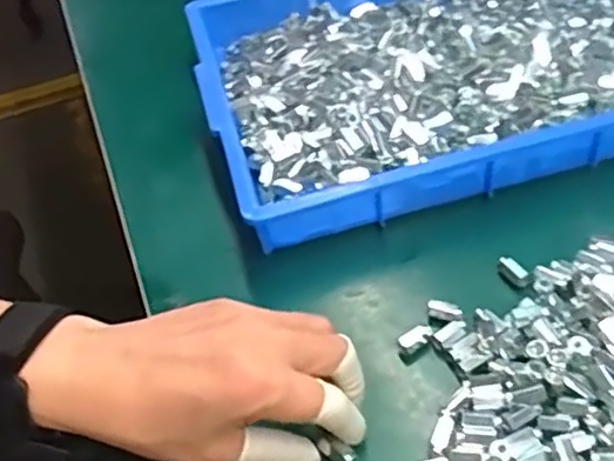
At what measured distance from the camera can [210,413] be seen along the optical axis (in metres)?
0.328

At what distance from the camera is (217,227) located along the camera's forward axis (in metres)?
0.514

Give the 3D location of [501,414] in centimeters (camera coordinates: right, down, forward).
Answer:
(10.7, 10.0, 37.8)

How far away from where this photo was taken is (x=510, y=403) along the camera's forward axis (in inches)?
14.98

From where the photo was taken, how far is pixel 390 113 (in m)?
0.539

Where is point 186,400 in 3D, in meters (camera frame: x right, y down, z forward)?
(-0.055, 0.078, 0.327)

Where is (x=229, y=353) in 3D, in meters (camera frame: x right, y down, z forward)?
(-0.036, 0.057, 0.335)

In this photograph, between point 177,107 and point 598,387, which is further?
point 177,107

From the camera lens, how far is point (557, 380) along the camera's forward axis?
0.385 m

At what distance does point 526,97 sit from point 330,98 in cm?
14.8

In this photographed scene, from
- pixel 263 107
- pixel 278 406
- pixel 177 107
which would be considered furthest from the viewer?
pixel 177 107

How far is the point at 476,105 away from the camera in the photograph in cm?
53.8

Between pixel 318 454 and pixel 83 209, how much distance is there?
1865mm

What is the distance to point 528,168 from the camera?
19.86 inches

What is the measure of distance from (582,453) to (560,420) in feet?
0.068

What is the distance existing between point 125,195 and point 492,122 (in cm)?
28.9

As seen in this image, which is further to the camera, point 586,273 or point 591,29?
point 591,29

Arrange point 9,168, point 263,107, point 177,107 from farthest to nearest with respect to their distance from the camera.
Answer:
point 9,168, point 177,107, point 263,107

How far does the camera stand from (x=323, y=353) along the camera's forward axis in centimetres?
36.0

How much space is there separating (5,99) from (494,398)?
1.892 metres

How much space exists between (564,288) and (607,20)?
0.283 meters

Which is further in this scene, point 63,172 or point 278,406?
point 63,172

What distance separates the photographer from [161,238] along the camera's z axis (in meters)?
0.528
